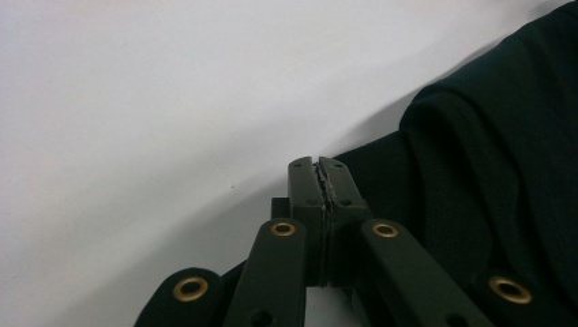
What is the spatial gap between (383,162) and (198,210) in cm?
10.3

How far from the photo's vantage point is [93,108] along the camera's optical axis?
0.532ft

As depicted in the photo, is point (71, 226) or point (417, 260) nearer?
point (417, 260)

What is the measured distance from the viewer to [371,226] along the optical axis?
76 millimetres

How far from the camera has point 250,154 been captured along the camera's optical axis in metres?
0.165

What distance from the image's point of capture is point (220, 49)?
0.202 metres

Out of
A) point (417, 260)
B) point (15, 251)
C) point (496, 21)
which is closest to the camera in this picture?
point (417, 260)

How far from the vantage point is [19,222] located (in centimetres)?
12.8

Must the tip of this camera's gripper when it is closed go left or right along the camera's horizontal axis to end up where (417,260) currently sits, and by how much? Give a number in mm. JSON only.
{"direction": "right", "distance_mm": 18}

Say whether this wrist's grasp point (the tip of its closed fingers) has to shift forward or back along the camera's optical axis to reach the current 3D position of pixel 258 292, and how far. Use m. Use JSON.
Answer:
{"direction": "back", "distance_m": 0.059}

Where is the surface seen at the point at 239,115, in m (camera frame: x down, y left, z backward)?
(-0.029, 0.030, -0.177)

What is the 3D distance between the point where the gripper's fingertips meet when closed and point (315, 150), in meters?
0.062

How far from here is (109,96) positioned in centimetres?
16.8

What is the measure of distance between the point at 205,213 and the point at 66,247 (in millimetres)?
59

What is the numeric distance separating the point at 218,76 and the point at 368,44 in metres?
0.123

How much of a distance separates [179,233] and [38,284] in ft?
0.181

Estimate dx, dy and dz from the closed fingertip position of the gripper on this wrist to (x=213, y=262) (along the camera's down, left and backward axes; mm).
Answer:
(37, 44, -20)

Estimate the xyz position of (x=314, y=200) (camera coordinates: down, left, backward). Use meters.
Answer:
(0.011, -0.007, -0.085)

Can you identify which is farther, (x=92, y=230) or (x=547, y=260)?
(x=547, y=260)

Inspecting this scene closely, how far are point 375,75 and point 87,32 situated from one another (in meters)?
0.196

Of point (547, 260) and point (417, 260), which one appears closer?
point (417, 260)

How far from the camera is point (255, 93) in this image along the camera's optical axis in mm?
187

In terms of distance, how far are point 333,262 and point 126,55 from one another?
0.595ft

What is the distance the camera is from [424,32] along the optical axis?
255mm

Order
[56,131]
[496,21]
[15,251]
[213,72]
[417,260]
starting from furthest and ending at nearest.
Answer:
[496,21] > [213,72] > [56,131] > [15,251] > [417,260]

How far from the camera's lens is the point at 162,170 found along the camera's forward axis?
15.1 cm

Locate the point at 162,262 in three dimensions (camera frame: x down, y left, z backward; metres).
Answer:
(0.043, 0.056, -0.130)
